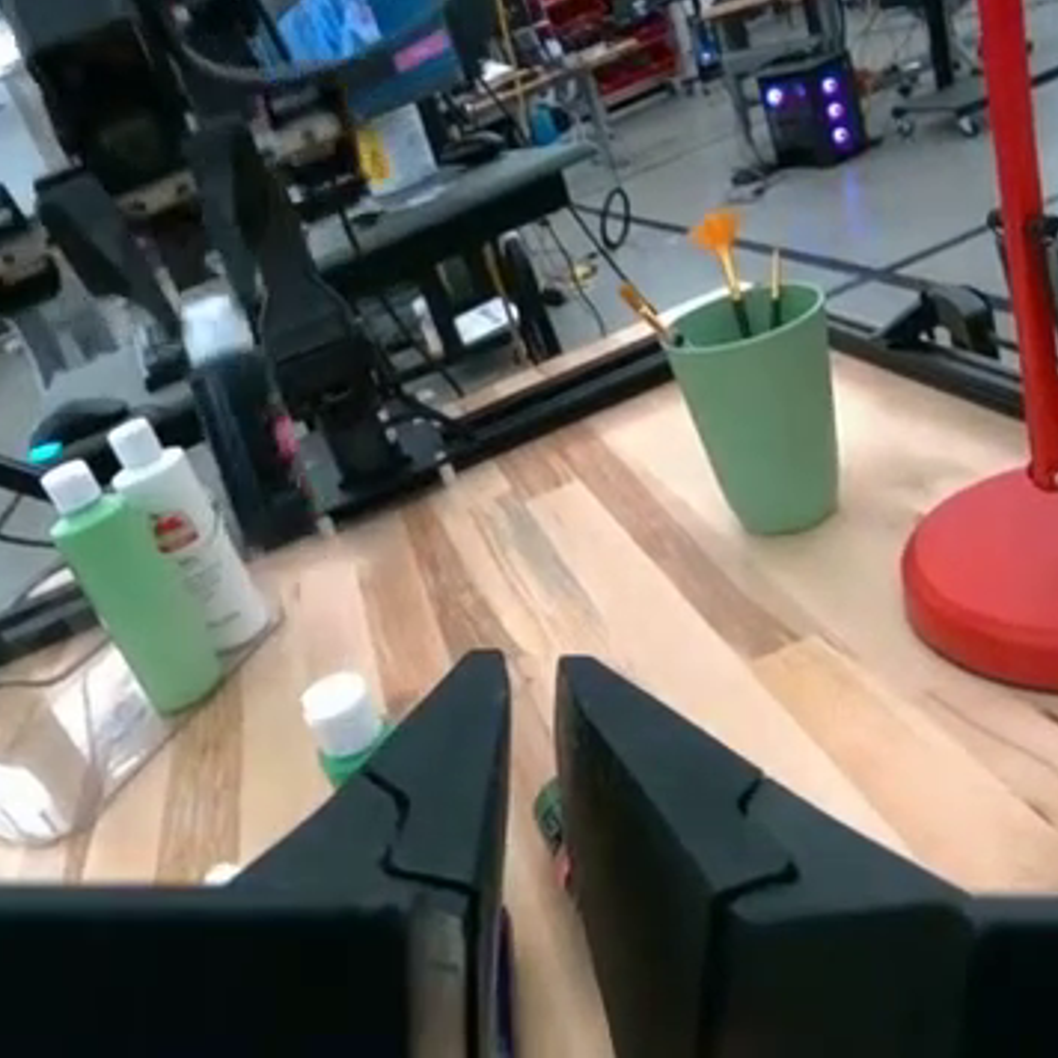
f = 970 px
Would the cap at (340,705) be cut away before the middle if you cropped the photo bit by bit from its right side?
no
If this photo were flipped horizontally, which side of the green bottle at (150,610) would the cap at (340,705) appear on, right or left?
left
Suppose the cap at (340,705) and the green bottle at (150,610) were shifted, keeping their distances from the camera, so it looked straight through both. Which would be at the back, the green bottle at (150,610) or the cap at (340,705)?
the green bottle
